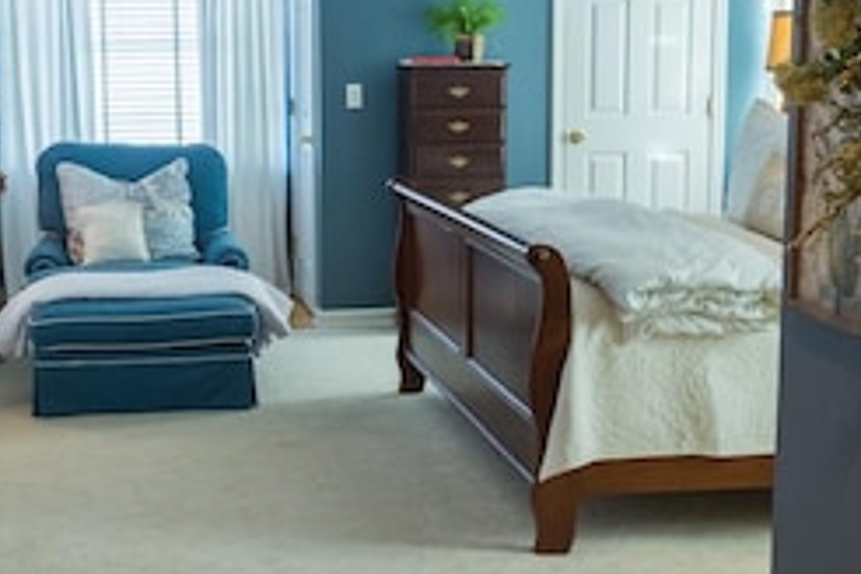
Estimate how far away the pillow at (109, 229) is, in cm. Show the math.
Opposite edges: (69, 233), (147, 233)
Actual span ≈ 33.8 cm
Apparent span = 147 − 69 = 78 px
Focal length ≈ 1440 px
Distance = focal length × actual span / apparent span = 1440 × 33.8 / 78 = 624.0 cm
